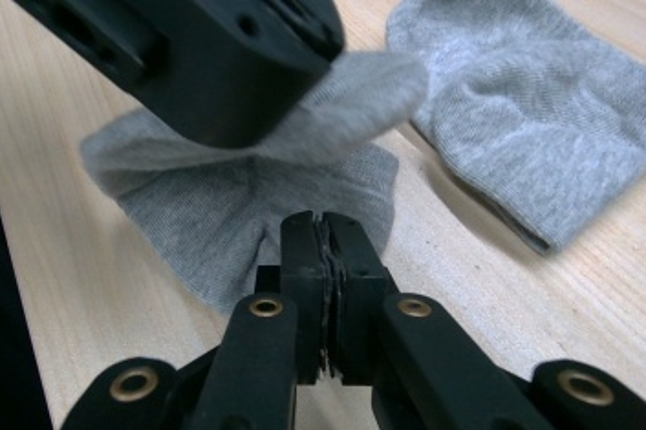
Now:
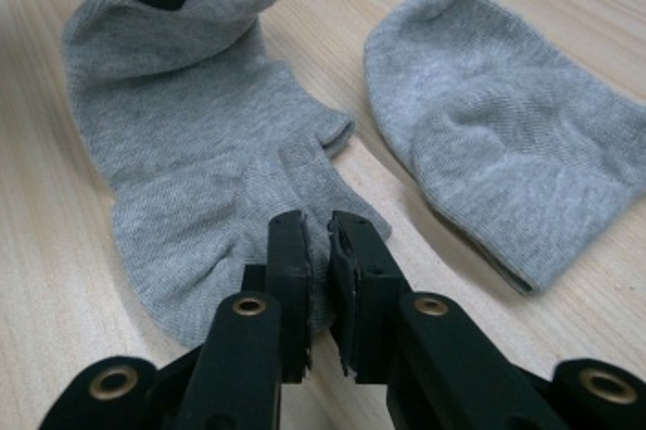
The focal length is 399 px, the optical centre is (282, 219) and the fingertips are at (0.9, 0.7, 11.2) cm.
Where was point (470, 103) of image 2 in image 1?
[488, 73]
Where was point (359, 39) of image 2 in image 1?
[380, 19]
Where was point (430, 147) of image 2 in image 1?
[451, 116]
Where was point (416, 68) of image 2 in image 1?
[436, 45]
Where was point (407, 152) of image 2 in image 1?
[427, 123]
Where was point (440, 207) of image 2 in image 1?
[459, 172]
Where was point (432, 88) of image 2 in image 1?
[452, 63]
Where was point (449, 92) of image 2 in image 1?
[468, 65]
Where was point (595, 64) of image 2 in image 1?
[617, 38]
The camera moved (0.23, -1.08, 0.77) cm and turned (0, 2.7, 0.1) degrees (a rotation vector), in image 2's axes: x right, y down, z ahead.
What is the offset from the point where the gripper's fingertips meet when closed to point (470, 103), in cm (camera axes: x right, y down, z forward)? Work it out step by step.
Same point in image 1: (488, 73)
Lens distortion: small
Corrected for the turn = (488, 73) rotated by (0, -2.7, -0.1) degrees = (464, 76)
Disparity in y = 76 - 103 = -27 px
Pixels from centre = 76 - 219 = -143 px
Depth = (focal length × move down - pixels from centre × move ahead) / disparity = (399 × (-1.08) - (-143) × 0.77) / (-27) = (-430.92 - (-110.11)) / (-27) = -320.81 / (-27) = 11.9 cm
Right of the camera = (x - centre x) × depth / focal length = (470 - 282) × 11.9 / 399 = 5.6 cm
Down from the camera = (y - centre y) × depth / focal length = (103 - 219) × 11.9 / 399 = -3.5 cm
Offset = (right, down, depth) - fingertips = (5.6, -3.5, 11.9) - (0.9, 0.7, 11.2) = (4.7, -4.2, 0.7) cm
If I closed now, would that point be between the fingertips? no
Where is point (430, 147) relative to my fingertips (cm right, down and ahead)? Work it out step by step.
Same point in image 1: (451, 116)
Lens distortion: small
Corrected for the turn = (451, 116) rotated by (0, -2.7, -0.1) degrees = (429, 118)
Disparity in y = 118 - 147 = -29 px
Pixels from centre = 118 - 219 = -101 px
Depth = (focal length × move down - pixels from centre × move ahead) / disparity = (399 × (-1.08) - (-101) × 0.77) / (-29) = (-430.92 - (-77.77)) / (-29) = -353.15 / (-29) = 12.2 cm
Right of the camera = (x - centre x) × depth / focal length = (430 - 282) × 12.2 / 399 = 4.5 cm
Down from the camera = (y - centre y) × depth / focal length = (147 - 219) × 12.2 / 399 = -2.2 cm
Offset = (right, down, depth) - fingertips = (4.5, -2.2, 12.2) - (0.9, 0.7, 11.2) = (3.6, -2.9, 1.0) cm
If I closed now, would that point be between the fingertips? no
